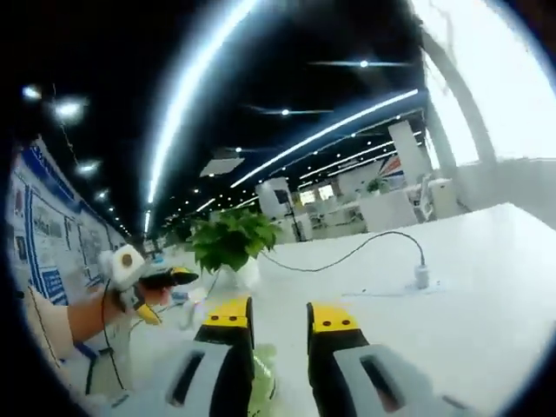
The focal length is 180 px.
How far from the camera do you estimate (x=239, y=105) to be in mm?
2605

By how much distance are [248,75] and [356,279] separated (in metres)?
2.780

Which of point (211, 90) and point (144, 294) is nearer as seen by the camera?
point (144, 294)

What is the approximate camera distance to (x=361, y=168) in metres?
4.716

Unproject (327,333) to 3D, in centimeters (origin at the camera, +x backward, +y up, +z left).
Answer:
(-7.2, -5.5, -1.8)

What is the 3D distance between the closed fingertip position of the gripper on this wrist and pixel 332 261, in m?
0.646

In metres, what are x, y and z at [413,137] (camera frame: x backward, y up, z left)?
(-3.800, 2.082, -3.357)

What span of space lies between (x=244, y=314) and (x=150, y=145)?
3517mm

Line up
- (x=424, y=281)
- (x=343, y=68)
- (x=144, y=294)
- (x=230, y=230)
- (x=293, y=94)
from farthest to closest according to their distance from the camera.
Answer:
(x=293, y=94) > (x=343, y=68) > (x=230, y=230) > (x=424, y=281) > (x=144, y=294)

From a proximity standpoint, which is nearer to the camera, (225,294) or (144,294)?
(144,294)

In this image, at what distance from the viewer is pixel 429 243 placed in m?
0.511

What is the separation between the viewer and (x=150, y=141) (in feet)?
7.385

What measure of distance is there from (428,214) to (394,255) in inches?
84.79

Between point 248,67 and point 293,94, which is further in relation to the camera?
point 293,94

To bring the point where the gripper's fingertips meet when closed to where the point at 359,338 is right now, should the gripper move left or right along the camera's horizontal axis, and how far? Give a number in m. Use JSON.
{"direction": "right", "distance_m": 0.020}

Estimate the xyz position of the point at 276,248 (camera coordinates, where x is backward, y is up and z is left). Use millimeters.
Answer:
(-1409, -257, 97)

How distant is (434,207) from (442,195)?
22.4 centimetres

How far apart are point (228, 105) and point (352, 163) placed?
361.3 centimetres

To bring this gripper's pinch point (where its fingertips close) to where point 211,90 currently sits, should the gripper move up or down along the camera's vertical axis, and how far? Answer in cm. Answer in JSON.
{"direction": "up", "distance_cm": 186.4}

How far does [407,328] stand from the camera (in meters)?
0.228

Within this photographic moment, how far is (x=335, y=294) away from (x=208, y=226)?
0.497 metres

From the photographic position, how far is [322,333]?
0.237 feet

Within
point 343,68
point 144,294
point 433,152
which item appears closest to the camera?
point 144,294

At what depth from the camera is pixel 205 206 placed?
16.754 feet

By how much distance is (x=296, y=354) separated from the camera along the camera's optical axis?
270mm

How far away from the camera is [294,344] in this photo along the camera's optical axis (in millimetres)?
300

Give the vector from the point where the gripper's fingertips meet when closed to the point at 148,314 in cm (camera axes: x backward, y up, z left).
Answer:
(-3.6, -7.8, 19.9)
